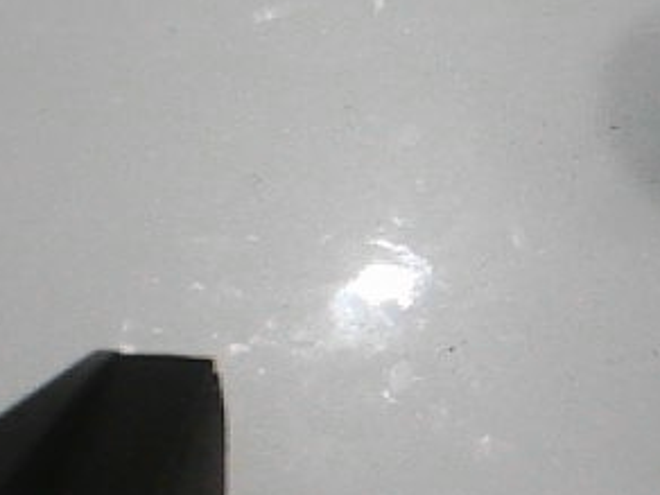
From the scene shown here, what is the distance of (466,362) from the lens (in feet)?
1.278

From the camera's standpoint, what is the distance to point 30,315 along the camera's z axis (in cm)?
41.8

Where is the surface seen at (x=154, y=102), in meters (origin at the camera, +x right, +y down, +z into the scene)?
(-0.071, -0.060, 0.467)

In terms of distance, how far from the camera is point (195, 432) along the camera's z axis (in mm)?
107

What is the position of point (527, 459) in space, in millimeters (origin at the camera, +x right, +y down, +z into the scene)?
(66, 71, 368)

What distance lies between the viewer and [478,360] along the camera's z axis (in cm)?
38.9

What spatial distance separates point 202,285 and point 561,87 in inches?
6.63

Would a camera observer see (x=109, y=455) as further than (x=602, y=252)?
No

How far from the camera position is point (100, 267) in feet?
1.396

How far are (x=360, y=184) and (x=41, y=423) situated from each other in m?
0.340

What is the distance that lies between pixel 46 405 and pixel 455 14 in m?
0.404

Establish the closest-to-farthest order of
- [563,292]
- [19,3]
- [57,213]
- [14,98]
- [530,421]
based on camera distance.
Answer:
1. [530,421]
2. [563,292]
3. [57,213]
4. [14,98]
5. [19,3]

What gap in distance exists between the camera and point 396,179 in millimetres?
435

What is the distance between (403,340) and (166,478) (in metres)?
0.301

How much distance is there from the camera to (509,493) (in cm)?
36.3

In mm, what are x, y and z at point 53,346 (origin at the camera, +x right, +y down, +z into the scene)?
(-96, 34, 409)

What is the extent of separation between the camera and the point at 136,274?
0.422 meters

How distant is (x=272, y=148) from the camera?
1.475 ft

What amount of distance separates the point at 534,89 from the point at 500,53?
0.025 m

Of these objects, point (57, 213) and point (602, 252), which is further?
point (57, 213)

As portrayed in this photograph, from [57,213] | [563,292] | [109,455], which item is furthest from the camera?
[57,213]

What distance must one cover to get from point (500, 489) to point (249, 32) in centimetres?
23.0

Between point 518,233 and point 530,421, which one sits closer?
point 530,421
